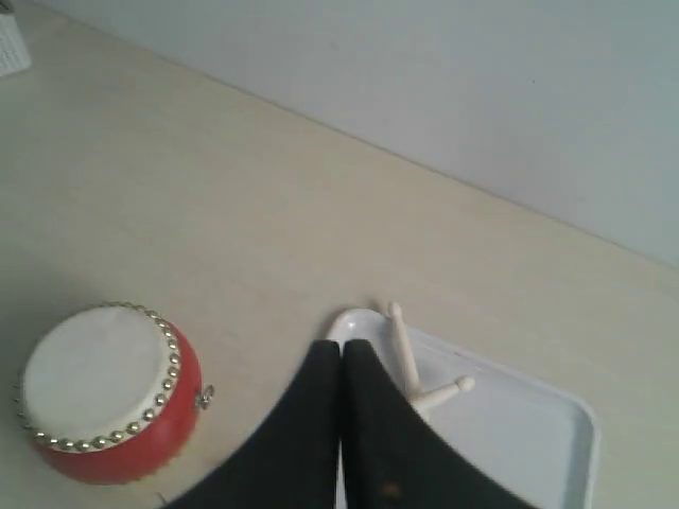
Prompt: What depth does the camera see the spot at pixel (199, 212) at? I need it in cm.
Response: About 65cm from the camera.

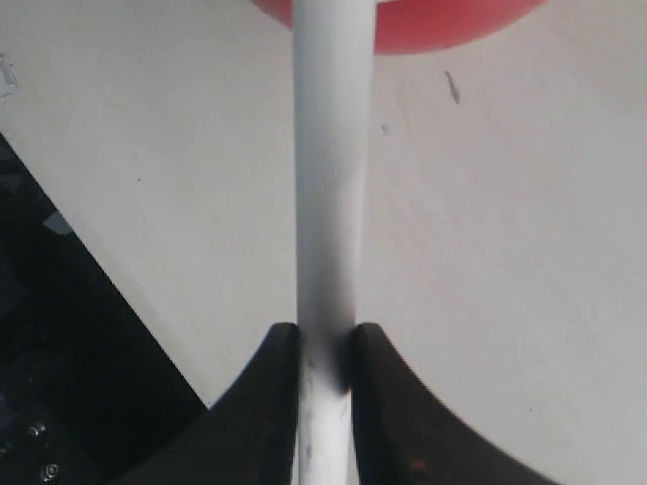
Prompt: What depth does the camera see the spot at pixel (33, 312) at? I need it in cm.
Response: About 33cm from the camera.

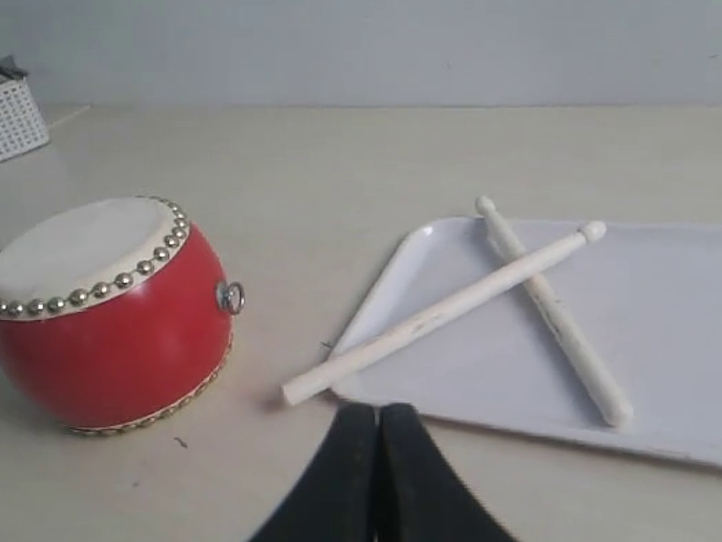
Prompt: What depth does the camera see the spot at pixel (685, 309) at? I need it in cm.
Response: About 40cm from the camera.

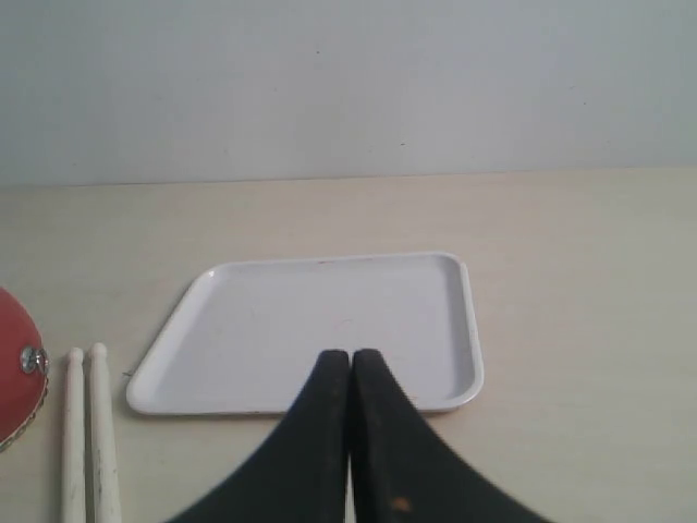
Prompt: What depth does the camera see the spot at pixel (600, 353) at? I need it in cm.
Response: About 39cm from the camera.

